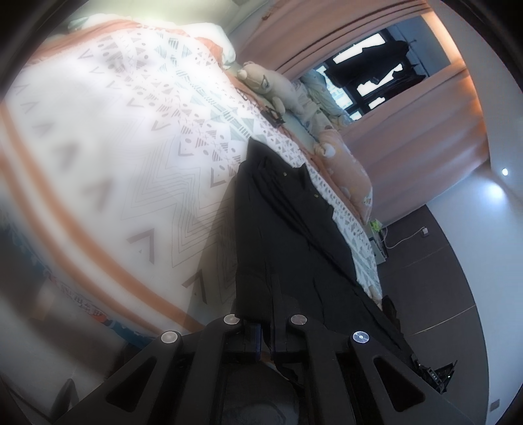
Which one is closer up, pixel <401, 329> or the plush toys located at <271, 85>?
plush toys located at <271, 85>

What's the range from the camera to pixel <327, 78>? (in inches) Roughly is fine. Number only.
67

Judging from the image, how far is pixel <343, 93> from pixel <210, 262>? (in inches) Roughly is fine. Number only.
108

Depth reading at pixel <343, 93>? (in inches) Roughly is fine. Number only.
80

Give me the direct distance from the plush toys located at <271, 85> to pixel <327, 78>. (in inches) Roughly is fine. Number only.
49

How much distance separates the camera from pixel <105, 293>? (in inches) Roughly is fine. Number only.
6

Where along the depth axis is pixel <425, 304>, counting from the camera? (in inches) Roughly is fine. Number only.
49

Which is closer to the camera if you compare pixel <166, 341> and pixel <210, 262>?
pixel <166, 341>

